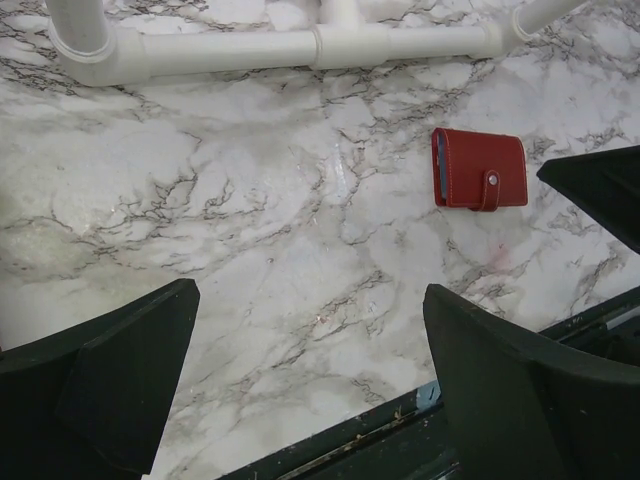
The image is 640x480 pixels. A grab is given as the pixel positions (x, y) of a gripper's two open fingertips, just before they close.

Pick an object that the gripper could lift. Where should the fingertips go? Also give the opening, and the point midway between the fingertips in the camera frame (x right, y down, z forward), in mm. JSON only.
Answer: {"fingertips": [[476, 130], [476, 217]], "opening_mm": 90, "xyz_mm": [157, -72, 398]}

